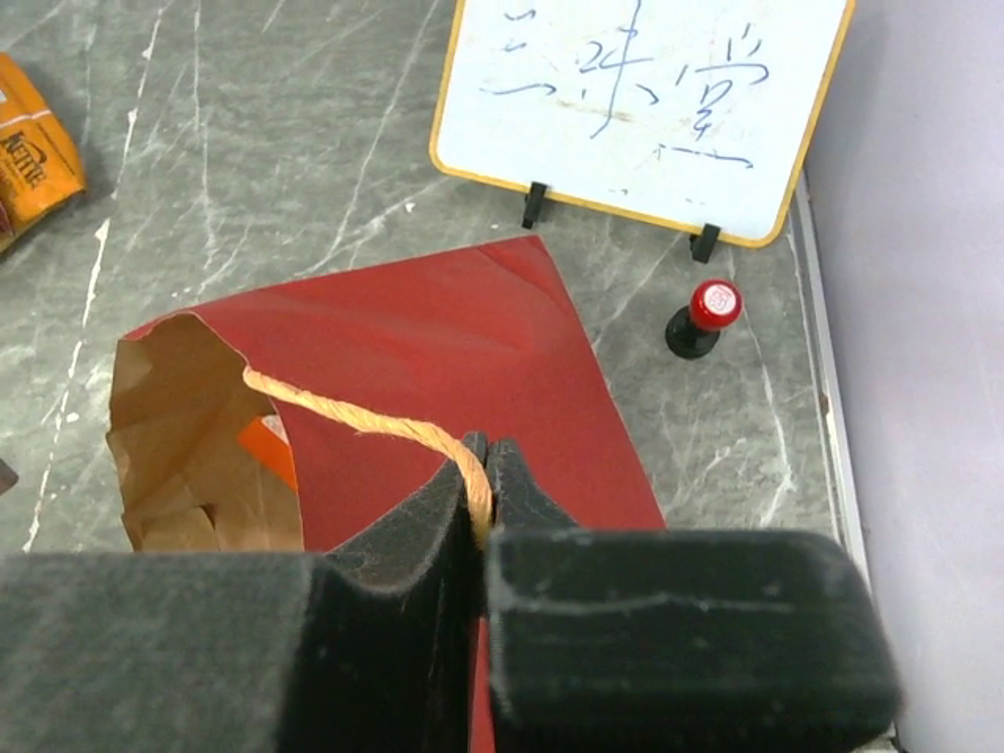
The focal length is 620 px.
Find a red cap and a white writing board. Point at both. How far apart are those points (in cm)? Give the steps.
Red cap: pixel (716, 305), depth ≈ 43.9 cm
White writing board: pixel (667, 113), depth ≈ 49.4 cm
Offset in the image plane ≈ 16.1 cm
Depth offset = 49.4 - 43.9 = 5.5 cm
Distance = √(offset in the image plane² + depth offset²) = √(16.1² + 5.5²) = 17.0 cm
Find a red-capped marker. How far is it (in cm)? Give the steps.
Pixel: (695, 328)
Edges: (689, 306), (719, 331)
Apparent size = √((719 - 689)² + (331 - 306)²) = 39 px
Actual size ≈ 2.9 cm
Distance from the camera = focal length · actual size / apparent size = 620 · 2.9 / 39 = 46.1 cm
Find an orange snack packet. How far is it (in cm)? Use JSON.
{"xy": [40, 160], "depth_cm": 50.1}
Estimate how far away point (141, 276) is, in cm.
51.1
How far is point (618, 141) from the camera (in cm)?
50.2
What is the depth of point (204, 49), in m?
0.586
